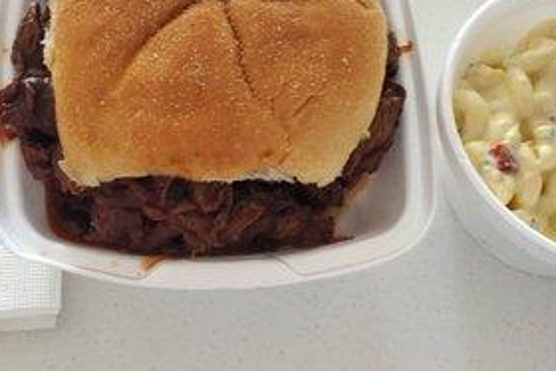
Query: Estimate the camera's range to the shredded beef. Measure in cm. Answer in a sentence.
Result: Its depth is about 35.2cm.
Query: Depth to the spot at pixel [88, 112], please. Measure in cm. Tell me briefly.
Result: 34.6cm or so.
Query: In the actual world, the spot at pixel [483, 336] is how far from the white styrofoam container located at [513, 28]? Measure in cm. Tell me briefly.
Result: Approximately 10.7cm.
